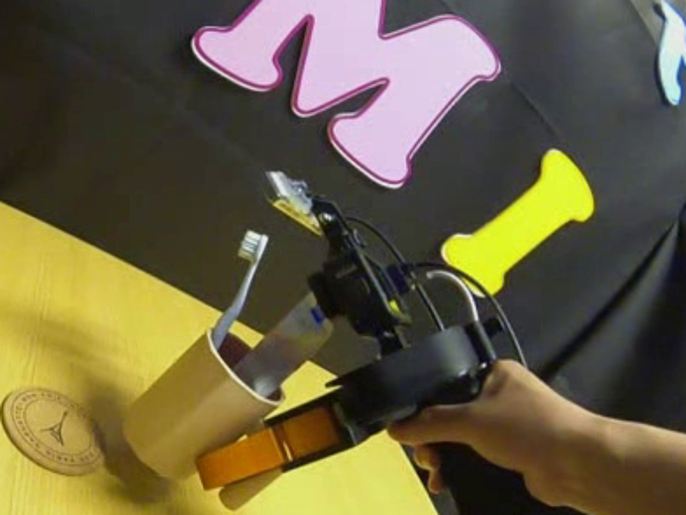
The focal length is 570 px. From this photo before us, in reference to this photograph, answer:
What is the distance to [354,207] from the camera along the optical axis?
810mm

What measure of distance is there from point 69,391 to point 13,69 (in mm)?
431

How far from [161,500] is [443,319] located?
2.268 ft

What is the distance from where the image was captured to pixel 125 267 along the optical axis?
0.73 metres

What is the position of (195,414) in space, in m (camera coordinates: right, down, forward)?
(-0.098, 0.121, 0.359)

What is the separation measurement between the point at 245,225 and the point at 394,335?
1.443ft

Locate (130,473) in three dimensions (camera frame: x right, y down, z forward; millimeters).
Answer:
(-153, 188, 375)

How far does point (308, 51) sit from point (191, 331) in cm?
43.4

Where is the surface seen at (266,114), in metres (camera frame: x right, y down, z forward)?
(-0.080, -0.200, 0.692)

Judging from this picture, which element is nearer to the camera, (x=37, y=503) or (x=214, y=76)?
(x=37, y=503)

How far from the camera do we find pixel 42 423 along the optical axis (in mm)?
347

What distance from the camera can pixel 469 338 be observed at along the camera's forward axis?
351 mm

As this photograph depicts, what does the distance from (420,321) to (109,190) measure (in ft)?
1.78

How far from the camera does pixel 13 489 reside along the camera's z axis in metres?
0.27

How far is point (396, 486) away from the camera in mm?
782

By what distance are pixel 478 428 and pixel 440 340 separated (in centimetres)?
6.1

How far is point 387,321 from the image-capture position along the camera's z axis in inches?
14.75

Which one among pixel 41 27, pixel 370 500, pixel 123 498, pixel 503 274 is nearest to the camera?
pixel 123 498

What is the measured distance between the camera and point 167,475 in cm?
36.5

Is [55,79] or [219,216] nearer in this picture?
[55,79]

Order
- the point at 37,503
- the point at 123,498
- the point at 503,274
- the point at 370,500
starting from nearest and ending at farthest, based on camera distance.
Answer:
1. the point at 37,503
2. the point at 123,498
3. the point at 370,500
4. the point at 503,274

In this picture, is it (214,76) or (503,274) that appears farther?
(503,274)

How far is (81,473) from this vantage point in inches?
13.09
